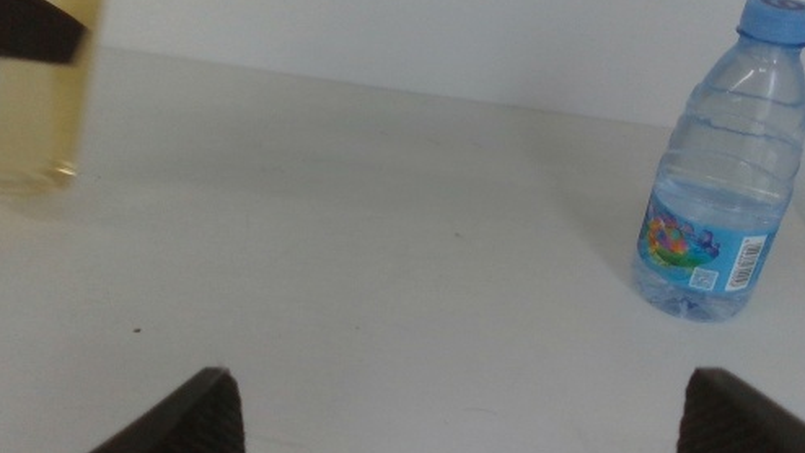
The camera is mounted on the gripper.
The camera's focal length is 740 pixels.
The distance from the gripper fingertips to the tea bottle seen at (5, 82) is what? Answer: 31.4 centimeters.
